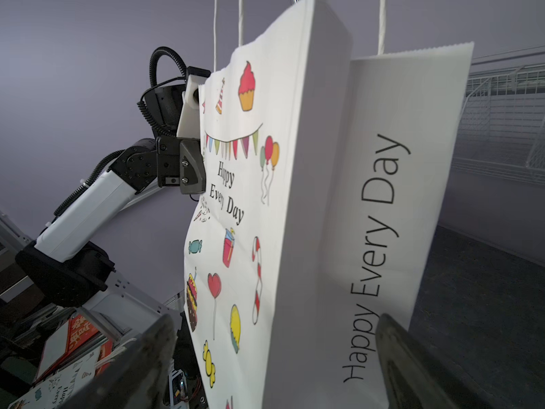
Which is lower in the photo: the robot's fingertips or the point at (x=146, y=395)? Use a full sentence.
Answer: The point at (x=146, y=395) is lower in the photo.
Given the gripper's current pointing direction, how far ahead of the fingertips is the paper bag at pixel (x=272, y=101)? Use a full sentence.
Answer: In the pointing direction, the distance still to close between the jaws and the paper bag at pixel (x=272, y=101) is 0.046 metres.
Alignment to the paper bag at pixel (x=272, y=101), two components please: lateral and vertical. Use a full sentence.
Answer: For a straight-on approach to the paper bag at pixel (x=272, y=101), shift the end effector 0.001 metres left and 0.078 metres up.
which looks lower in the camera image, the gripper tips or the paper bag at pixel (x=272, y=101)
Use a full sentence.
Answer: In the camera image, the gripper tips appear lower than the paper bag at pixel (x=272, y=101).
